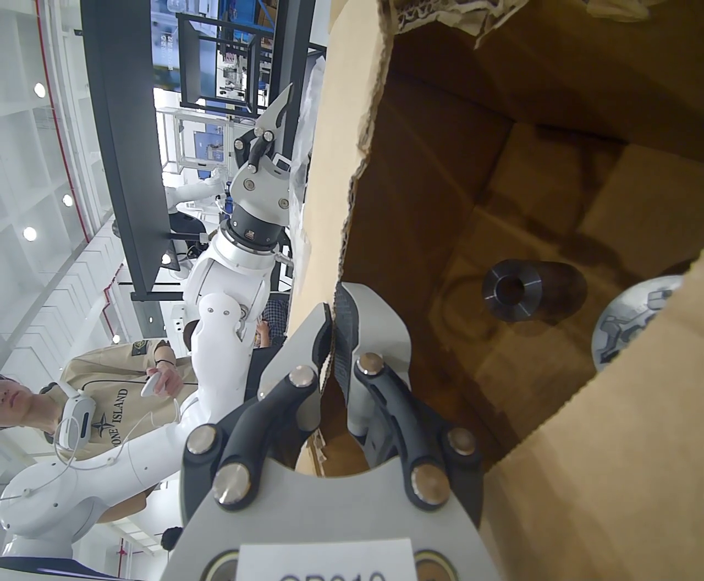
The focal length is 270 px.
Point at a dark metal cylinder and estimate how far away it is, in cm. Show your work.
Pixel: (529, 288)
Edge pixels: (482, 288), (587, 295)
Apparent span = √((587 − 482)² + (295 − 288)²) = 105 px
Physical span ≈ 6.3 cm
Distance from the camera = focal length × physical span / apparent span = 270 × 6.3 / 105 = 16.2 cm
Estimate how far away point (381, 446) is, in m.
0.074
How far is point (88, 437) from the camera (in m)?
0.755
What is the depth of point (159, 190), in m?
0.735
